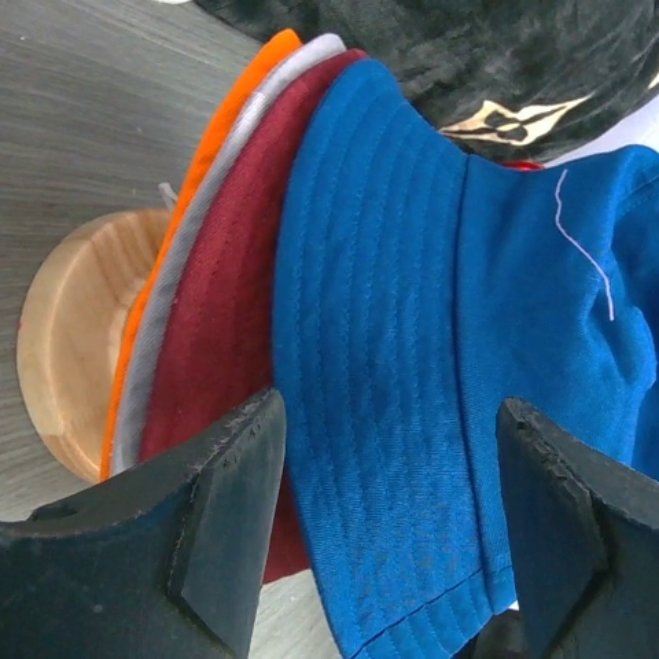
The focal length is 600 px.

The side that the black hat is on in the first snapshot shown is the right.
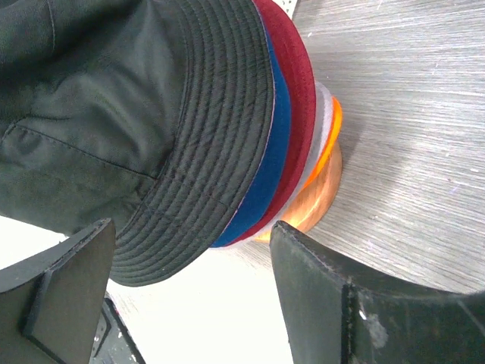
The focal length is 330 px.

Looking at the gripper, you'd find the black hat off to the left in this shot.
